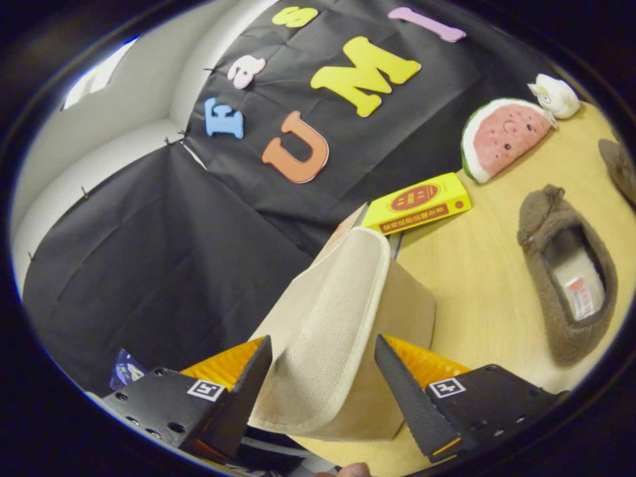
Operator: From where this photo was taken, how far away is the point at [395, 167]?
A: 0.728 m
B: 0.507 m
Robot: A
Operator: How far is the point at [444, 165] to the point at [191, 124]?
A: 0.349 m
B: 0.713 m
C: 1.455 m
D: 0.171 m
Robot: C
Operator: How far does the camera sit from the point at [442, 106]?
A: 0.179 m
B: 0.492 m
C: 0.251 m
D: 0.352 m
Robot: B
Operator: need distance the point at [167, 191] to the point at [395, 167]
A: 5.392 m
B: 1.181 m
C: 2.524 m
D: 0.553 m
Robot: B
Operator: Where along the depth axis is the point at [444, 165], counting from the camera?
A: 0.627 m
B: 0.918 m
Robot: A
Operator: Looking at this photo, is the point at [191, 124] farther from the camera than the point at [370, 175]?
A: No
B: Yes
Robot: B
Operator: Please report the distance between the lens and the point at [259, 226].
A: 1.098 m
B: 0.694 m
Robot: A
